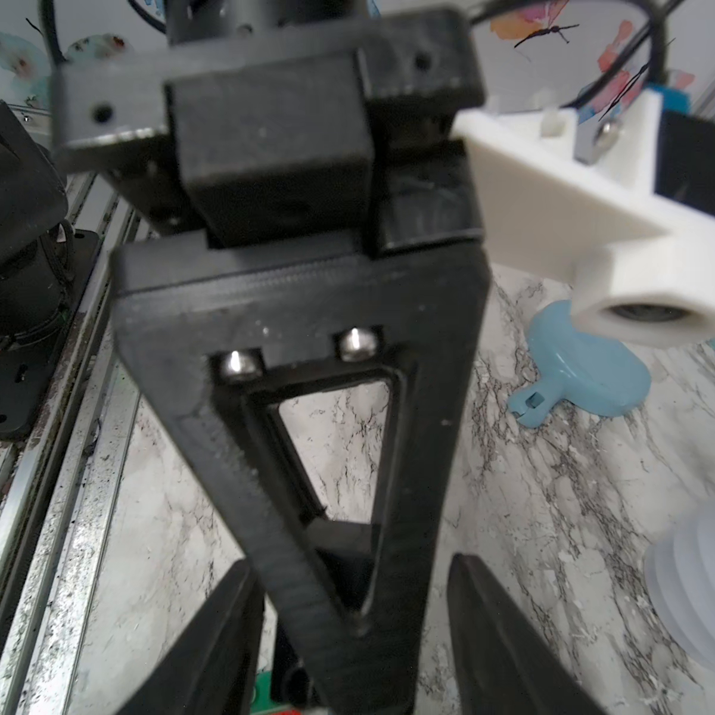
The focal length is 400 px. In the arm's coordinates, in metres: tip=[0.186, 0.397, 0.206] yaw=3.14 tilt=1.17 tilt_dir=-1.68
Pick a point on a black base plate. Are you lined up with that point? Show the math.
Black base plate: pixel (11, 376)
Where the gripper would land if lowered straight down: (266, 658)
Error right in the image ≈ -0.207 m
Error up in the image ≈ 0.152 m
Image right, in the arm's axes = (cos(yaw), sin(yaw)) = (cos(3.14), sin(3.14)) = (-1.000, 0.002)
Image up, in the arm's axes = (-sin(yaw), cos(yaw)) = (-0.002, -1.000)
Move = error right × image right + error up × image up = -0.207 × (-1.000, 0.002) + 0.152 × (-0.002, -1.000) = (0.207, -0.152) m
Target = tip + move = (0.186, 0.397) + (0.207, -0.152) = (0.393, 0.245) m
Distance to move = √(0.207² + (-0.152)²) = 0.257 m
Lined up (within 0.02 m)? 0.257 ≥ 0.02, so no
